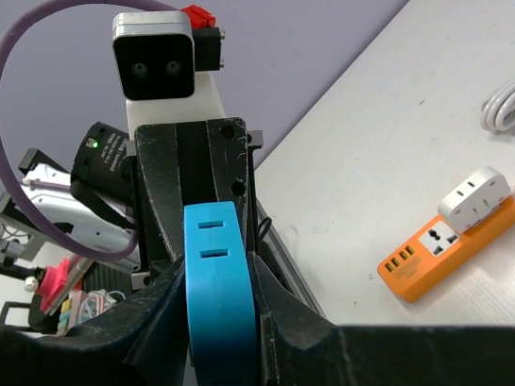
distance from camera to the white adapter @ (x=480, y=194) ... 36 cm.
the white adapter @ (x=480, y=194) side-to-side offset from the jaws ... Right by 25 cm.
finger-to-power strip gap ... 35 cm.
